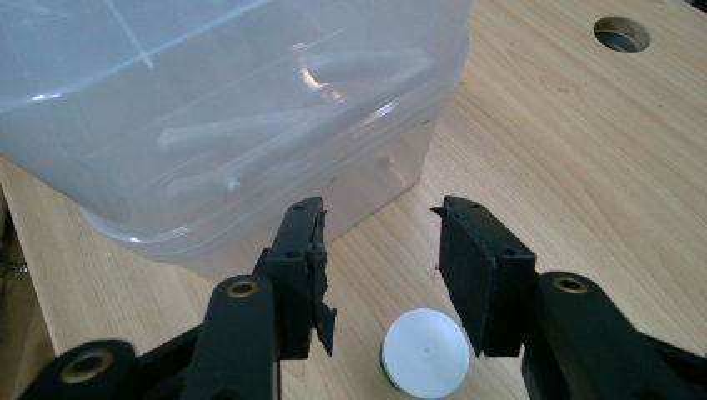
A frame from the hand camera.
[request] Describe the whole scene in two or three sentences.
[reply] A black two-fingered gripper reaches over a light wood-grain tabletop, with a round white lid-like object near its fingers. A large translucent plastic container with pale objects inside stands behind it. A round hole is visible in the tabletop at the upper right.
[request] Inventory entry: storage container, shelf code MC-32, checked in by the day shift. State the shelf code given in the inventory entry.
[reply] The shelf code is MC-32.
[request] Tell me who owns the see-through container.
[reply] I can't tell who owns it from the photo.
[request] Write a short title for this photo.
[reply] Gripper above a wooden tabletop
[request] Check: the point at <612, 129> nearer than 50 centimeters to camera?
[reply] yep
